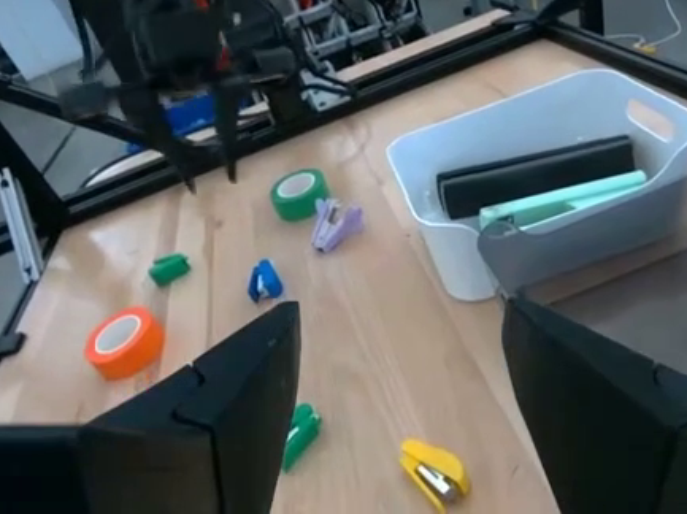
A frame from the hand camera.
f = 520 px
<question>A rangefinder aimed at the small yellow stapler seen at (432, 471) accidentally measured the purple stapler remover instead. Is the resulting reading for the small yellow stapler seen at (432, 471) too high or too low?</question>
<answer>Too high.</answer>
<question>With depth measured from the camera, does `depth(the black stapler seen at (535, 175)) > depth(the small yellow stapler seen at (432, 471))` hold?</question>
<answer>Yes.</answer>
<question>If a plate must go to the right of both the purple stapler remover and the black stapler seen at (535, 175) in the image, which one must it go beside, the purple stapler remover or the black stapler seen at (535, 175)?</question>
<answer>The black stapler.</answer>
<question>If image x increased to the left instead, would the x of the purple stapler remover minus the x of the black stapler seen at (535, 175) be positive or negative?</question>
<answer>Positive.</answer>
